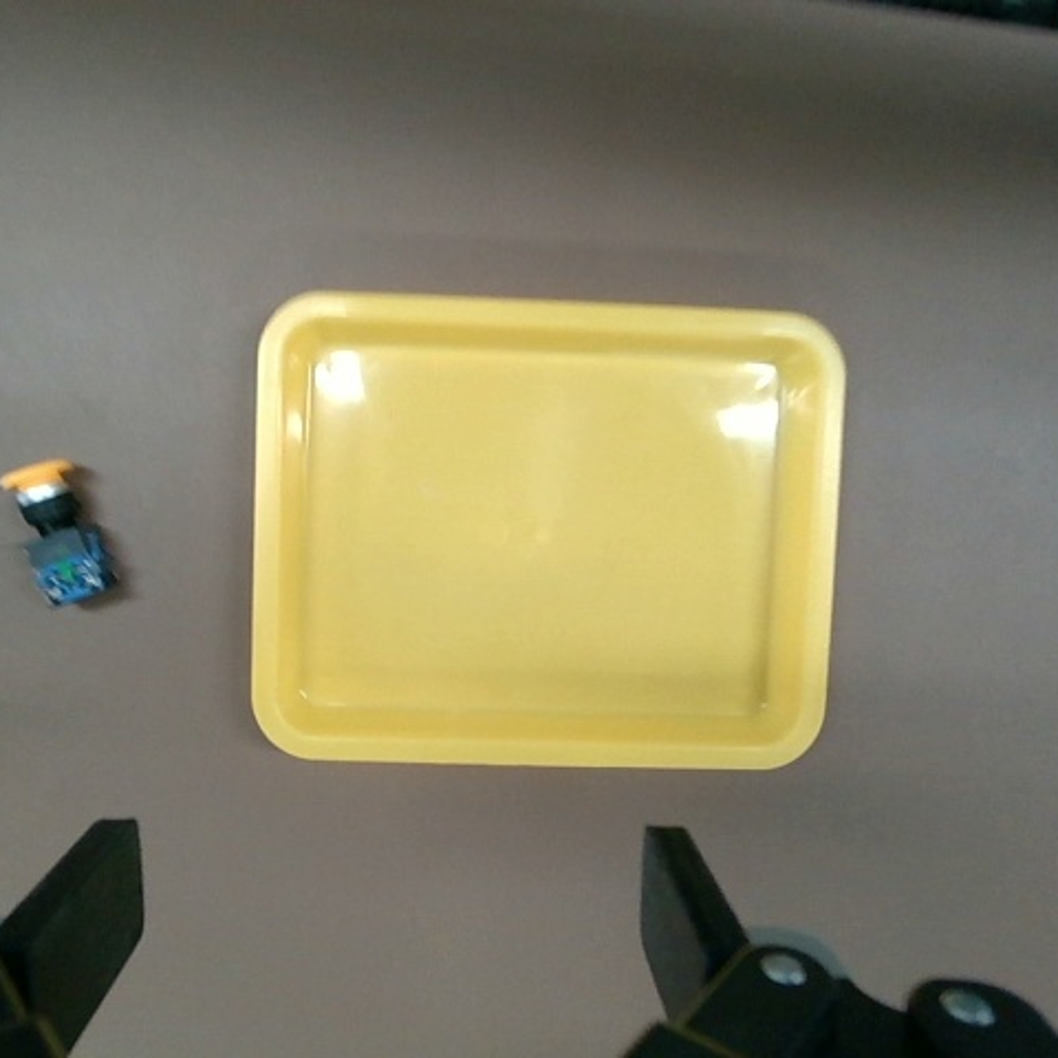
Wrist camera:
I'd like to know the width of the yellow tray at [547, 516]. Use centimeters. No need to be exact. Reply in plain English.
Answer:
The width across the yellow tray at [547, 516] works out to 34 cm.
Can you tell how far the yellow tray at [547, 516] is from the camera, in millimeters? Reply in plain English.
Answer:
The depth of the yellow tray at [547, 516] is 515 mm.
